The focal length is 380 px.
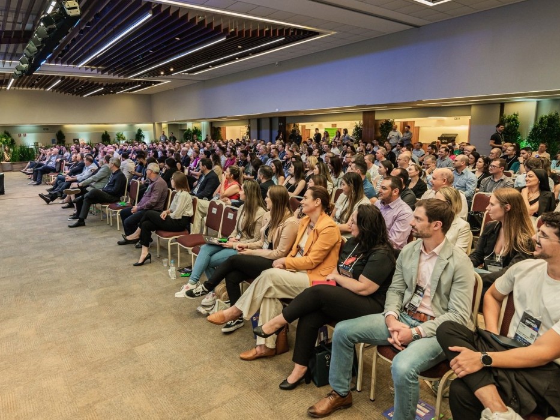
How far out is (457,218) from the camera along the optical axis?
11.3 feet

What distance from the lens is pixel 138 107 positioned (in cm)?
2590

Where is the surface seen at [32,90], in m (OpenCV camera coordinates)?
(-14.68, -7.08, 21.86)

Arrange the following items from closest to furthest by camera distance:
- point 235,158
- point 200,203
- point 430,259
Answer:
point 430,259
point 200,203
point 235,158

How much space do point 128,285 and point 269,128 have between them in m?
16.0

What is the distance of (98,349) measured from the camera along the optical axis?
3.08 m

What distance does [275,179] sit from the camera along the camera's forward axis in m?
7.19

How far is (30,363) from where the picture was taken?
2872 millimetres

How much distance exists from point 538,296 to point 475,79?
899 centimetres

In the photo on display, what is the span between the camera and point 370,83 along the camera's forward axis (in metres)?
11.7

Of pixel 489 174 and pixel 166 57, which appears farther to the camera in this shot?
pixel 166 57

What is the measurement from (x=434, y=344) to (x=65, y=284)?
13.5 ft

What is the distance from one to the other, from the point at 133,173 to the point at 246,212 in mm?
5468

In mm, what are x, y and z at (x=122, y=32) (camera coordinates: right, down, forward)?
(-3970, -4469, 9408)

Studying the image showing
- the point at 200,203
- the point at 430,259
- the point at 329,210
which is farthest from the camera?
the point at 200,203

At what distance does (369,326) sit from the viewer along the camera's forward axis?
7.51ft

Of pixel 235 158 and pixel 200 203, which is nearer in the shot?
pixel 200 203

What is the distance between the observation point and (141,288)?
4287 millimetres

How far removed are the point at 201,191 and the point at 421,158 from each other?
6.34 metres

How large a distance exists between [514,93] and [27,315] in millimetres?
10105

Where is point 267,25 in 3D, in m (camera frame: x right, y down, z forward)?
(-0.34, -4.76, 9.79)

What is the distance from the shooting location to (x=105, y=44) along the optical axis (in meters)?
10.5

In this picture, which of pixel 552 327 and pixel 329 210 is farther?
pixel 329 210
